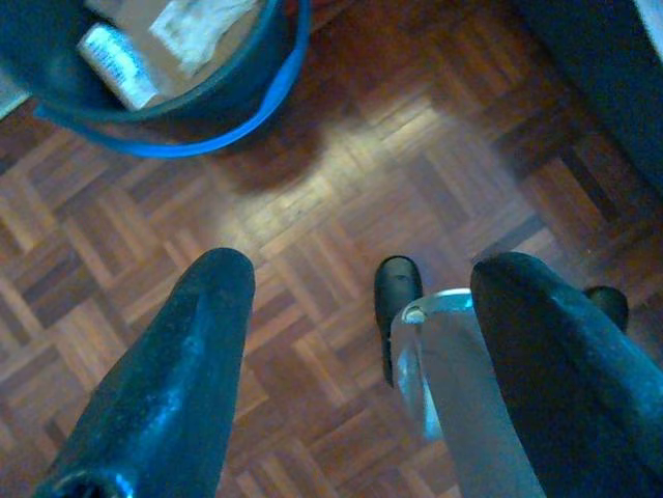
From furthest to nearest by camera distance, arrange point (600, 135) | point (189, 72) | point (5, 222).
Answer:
point (5, 222) → point (600, 135) → point (189, 72)

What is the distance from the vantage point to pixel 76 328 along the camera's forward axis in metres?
0.69

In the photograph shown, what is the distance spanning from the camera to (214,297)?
0.07 m

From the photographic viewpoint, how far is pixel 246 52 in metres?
0.37

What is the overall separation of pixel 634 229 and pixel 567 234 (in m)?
0.09

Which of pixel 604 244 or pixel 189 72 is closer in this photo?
pixel 189 72

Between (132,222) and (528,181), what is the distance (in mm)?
620

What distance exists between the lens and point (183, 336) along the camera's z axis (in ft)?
0.21

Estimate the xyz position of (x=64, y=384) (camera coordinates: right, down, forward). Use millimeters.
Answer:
(-450, 231, 697)

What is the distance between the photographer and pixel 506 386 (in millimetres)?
88

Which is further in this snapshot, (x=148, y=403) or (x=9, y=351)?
(x=9, y=351)

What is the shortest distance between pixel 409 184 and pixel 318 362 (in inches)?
12.20

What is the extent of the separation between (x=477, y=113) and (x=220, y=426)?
64.2 centimetres

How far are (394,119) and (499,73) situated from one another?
168 mm

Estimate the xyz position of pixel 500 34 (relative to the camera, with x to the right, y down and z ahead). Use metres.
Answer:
(0.246, -0.311, 0.613)

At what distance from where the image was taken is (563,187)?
24.20 inches

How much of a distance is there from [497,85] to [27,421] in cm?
93.5

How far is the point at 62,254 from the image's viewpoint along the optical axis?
2.268ft

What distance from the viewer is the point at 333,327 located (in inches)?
25.78

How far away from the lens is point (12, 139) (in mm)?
696

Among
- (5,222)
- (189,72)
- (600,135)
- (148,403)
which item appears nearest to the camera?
(148,403)

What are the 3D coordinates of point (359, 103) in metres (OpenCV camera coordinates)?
(0.040, -0.217, 0.638)

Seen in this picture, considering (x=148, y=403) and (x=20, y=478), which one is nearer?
(x=148, y=403)
